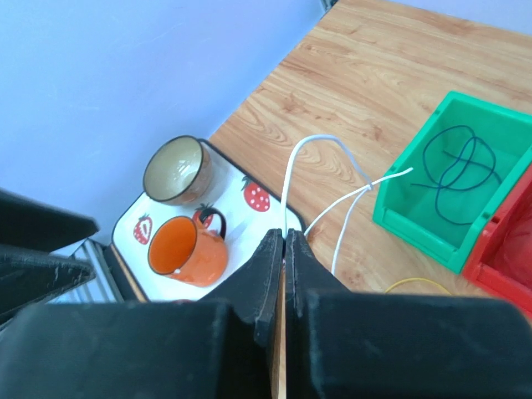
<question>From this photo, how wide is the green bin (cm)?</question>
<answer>It measures about 12.0 centimetres.</answer>
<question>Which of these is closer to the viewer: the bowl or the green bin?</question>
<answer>The green bin sits closer.</answer>
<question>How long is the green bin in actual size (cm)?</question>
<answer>Approximately 18.4 centimetres.</answer>
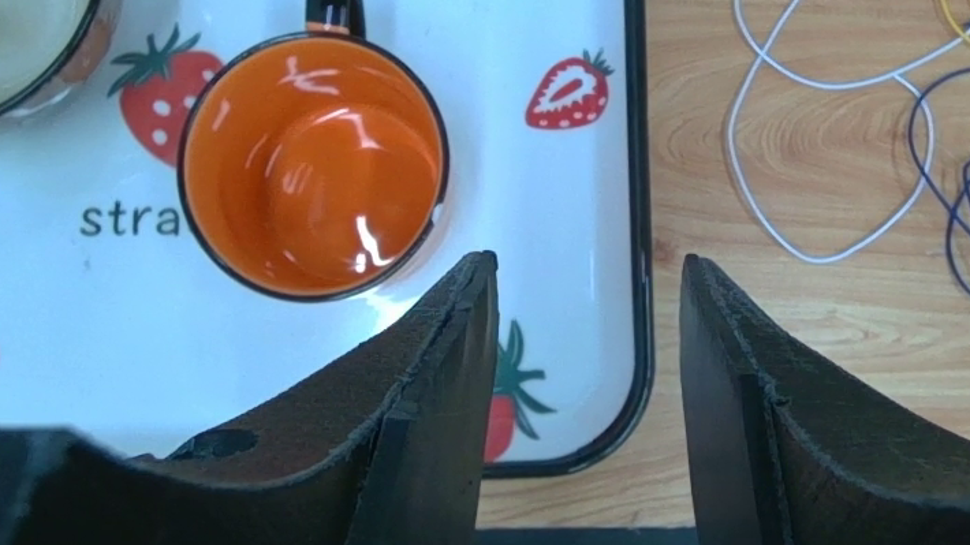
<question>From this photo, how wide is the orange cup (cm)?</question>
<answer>It measures about 8.6 centimetres.</answer>
